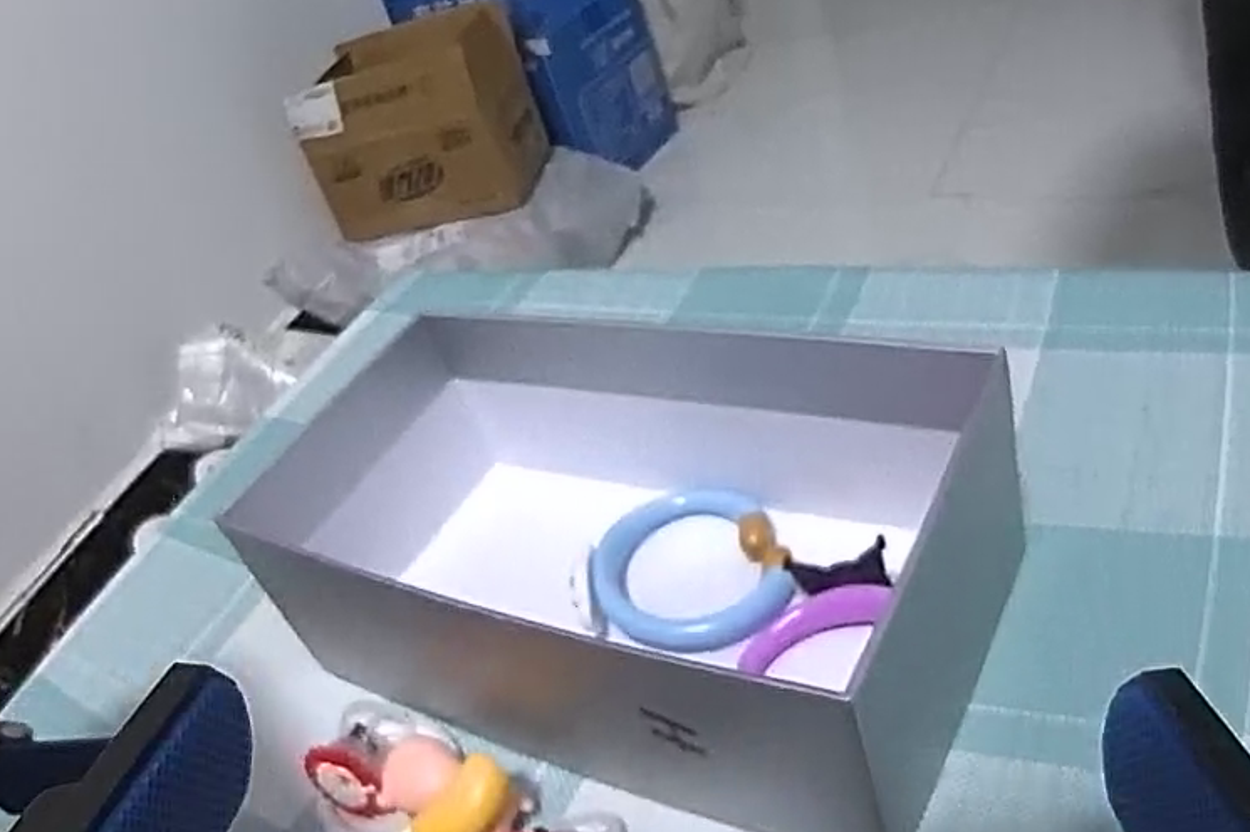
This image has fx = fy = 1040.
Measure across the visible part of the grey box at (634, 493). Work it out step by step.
True size ≈ 11.3 cm
Edge pixels: (550, 763), (686, 331)
Size in the image = √((686 - 550)² + (763 - 331)²) = 453 px
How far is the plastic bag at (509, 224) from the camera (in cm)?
136.5
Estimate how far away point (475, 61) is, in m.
1.158
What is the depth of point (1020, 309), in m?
0.333
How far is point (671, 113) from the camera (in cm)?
160.2
